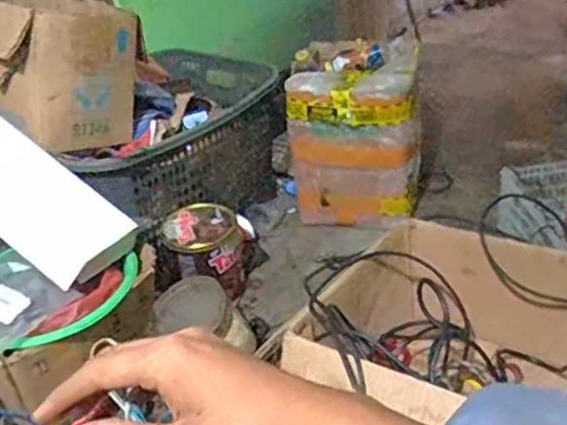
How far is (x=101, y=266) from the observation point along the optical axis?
105.1 cm

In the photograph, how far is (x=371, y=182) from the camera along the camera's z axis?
1346 millimetres

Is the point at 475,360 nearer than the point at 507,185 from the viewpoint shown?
Yes

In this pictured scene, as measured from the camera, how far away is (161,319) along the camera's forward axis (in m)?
1.134

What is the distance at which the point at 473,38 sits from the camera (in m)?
2.309

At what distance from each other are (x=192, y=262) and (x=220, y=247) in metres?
0.059

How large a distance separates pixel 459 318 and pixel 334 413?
746 mm

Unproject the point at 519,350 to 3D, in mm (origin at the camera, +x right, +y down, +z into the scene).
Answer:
(374, 220, 1015)

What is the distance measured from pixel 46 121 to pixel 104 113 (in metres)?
0.104

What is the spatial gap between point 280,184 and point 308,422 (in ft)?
4.118

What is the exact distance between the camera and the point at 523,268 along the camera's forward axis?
3.205 feet

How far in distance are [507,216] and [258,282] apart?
528 millimetres

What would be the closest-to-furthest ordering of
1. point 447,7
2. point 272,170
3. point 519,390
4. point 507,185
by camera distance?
point 519,390, point 507,185, point 272,170, point 447,7

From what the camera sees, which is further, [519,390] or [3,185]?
[3,185]

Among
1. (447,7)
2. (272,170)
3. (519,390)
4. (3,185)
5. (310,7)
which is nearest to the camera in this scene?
(519,390)

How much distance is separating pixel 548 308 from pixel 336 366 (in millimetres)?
377

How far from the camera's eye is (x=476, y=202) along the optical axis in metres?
1.530

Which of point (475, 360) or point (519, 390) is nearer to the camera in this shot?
point (519, 390)

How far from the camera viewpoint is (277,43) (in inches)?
73.72

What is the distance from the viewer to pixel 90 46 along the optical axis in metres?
1.145

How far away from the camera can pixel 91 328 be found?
96.3 cm

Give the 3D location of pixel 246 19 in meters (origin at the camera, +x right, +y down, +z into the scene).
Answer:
(-0.105, -0.553, 1.850)

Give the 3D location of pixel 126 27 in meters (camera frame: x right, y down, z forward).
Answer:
(-0.278, -0.330, 1.158)
